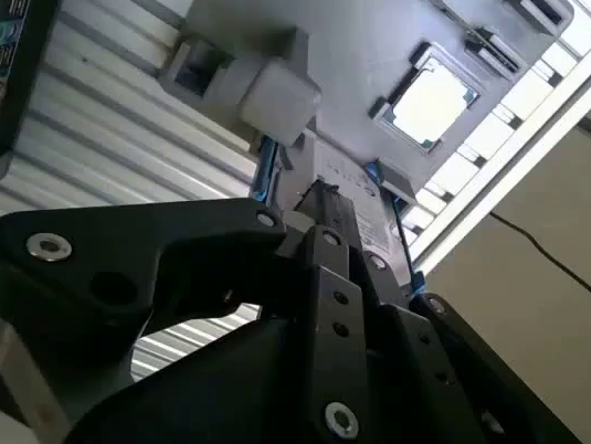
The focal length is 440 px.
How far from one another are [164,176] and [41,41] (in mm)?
126

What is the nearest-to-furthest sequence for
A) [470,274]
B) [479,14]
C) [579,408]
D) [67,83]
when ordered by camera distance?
1. [479,14]
2. [67,83]
3. [470,274]
4. [579,408]

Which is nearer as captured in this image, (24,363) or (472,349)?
(24,363)

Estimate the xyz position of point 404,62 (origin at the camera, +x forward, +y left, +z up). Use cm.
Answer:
(30.7, -7.8, 11.3)

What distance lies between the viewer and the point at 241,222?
0.351ft

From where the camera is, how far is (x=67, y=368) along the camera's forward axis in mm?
69

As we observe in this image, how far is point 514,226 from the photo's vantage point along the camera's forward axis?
1329 millimetres

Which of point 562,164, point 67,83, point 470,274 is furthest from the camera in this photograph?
point 470,274

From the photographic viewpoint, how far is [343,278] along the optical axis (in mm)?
104

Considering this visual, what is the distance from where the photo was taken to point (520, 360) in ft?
5.55

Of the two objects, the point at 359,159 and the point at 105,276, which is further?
the point at 359,159

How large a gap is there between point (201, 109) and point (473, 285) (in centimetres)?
136.3

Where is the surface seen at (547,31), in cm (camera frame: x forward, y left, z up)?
(27.8, -16.5, 12.5)

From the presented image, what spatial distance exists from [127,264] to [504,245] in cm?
148.3

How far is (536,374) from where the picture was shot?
1.74 meters

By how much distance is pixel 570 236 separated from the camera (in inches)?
53.30

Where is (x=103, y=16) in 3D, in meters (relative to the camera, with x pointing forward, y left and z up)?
(0.306, 0.133, 0.142)

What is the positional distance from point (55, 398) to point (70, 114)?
1.084ft

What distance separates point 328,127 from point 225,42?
0.312 ft

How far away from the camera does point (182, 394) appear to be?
2.61 inches

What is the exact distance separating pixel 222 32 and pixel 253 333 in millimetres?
272

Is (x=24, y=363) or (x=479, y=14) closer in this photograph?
(x=24, y=363)

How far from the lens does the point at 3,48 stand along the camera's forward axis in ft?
0.95
